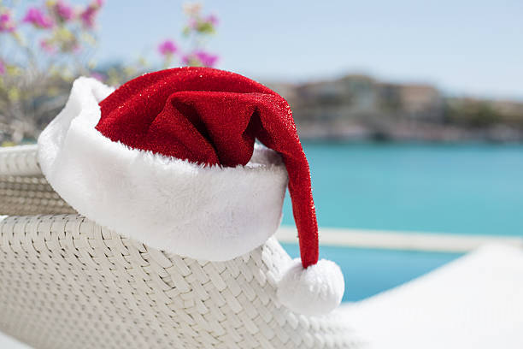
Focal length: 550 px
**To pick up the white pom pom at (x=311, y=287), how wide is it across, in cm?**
7.5 cm, roughly.

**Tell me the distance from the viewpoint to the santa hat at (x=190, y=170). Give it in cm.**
Looks like 51.1 cm.

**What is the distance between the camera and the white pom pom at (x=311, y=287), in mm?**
About 595 mm.

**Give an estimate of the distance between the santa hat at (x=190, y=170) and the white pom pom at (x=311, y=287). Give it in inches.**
About 7.6 in apart.

